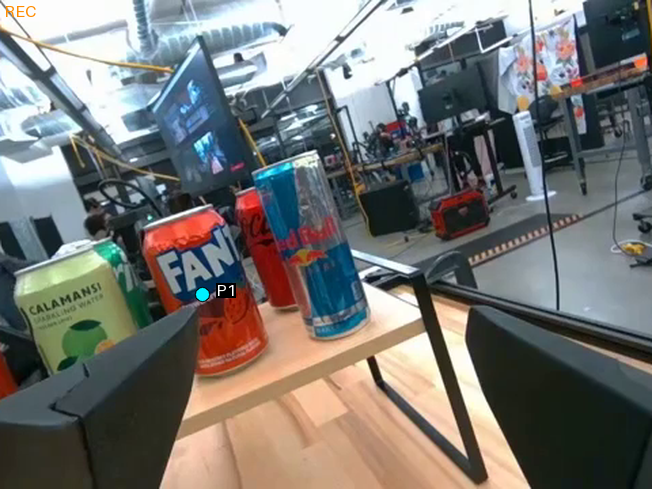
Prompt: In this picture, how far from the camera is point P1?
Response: Its depth is about 30.6 cm.

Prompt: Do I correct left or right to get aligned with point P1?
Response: Left, judging by the image.

